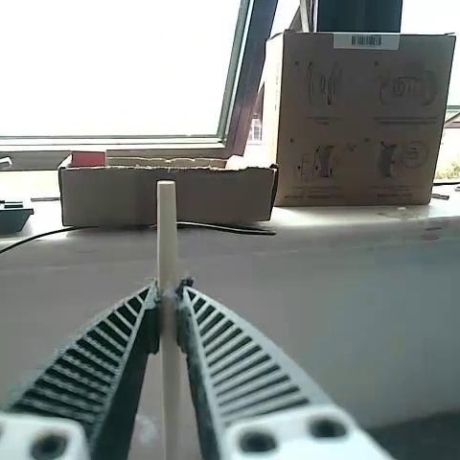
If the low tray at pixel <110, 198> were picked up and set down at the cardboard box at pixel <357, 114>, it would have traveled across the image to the right.
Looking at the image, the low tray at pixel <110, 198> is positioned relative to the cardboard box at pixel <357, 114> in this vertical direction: down.
